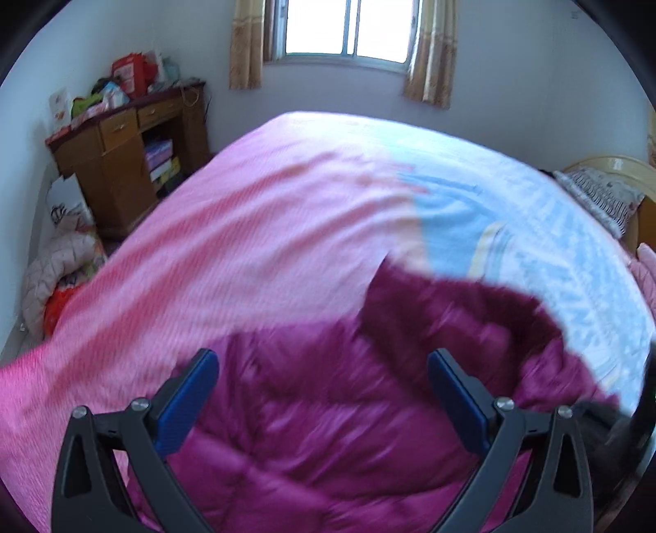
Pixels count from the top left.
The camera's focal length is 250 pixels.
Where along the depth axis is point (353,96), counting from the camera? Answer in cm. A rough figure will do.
Its depth is about 136 centimeters.
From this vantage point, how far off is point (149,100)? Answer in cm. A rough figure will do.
Somewhere near 88 centimeters.
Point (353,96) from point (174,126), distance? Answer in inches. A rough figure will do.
Best guess: 48 inches.
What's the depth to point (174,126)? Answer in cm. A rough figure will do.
Maybe 125 centimeters.
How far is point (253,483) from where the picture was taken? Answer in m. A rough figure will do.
Approximately 0.10 meters.
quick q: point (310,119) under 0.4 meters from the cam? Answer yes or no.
no
